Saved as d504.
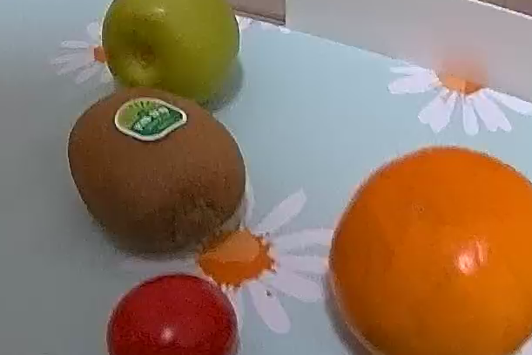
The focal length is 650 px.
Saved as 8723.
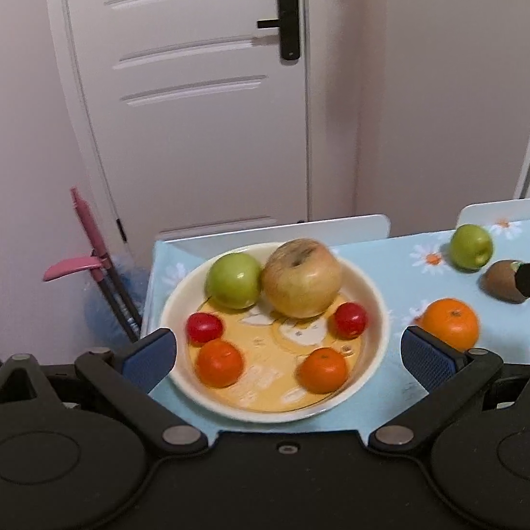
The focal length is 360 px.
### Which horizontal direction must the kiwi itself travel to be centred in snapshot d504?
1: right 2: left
1: right

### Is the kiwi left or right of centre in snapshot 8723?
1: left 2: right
2: right

